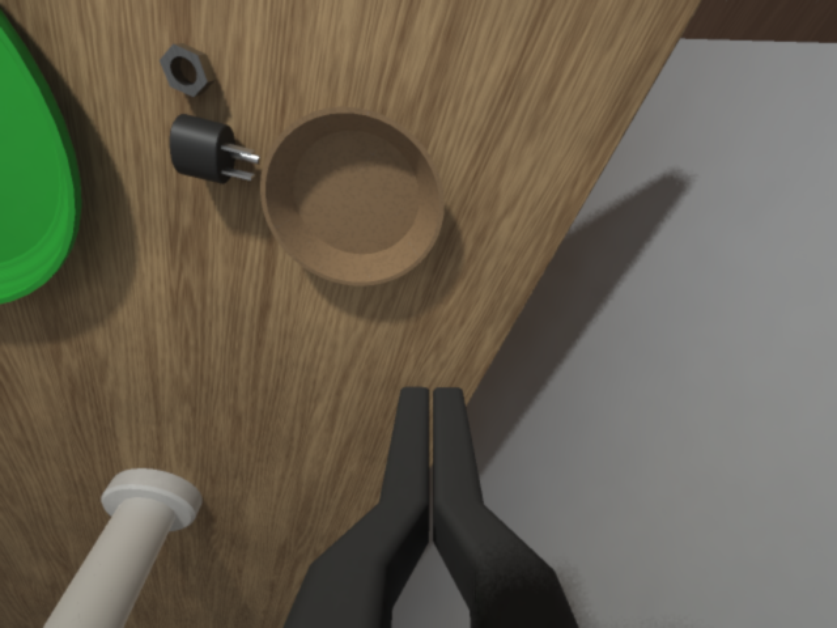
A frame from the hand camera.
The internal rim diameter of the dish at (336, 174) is 9.6 centimeters.
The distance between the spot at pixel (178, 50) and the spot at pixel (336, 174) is 8.9 centimeters.
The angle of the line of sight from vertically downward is 35 degrees.
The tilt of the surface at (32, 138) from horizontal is 0 degrees.
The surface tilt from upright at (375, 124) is 35 degrees.
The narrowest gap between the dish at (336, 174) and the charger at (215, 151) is 0.5 centimeters.
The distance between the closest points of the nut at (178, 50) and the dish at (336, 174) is 4.1 centimeters.
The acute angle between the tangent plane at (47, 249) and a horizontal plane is 31 degrees.
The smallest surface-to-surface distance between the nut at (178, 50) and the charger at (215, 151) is 0.9 centimeters.
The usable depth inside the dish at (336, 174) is 1.6 centimeters.
